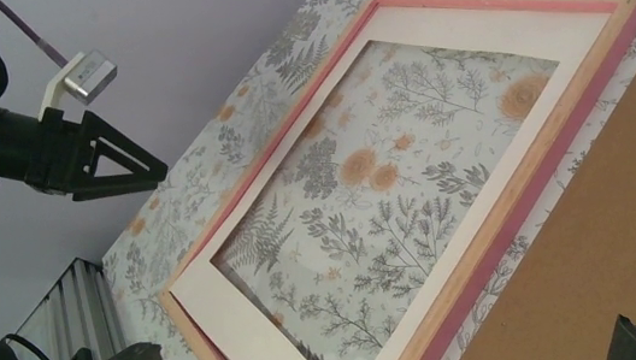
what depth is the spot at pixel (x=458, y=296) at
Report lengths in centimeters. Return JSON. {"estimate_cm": 33.3}
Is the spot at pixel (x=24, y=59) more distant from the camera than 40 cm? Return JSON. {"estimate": true}
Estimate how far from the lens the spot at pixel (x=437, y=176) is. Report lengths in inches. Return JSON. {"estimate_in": 16.8}
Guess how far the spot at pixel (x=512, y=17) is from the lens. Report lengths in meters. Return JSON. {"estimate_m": 0.457}
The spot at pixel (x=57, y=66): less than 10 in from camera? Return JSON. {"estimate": false}
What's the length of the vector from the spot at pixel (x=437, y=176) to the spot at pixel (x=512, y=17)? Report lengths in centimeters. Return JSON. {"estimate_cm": 16.8}
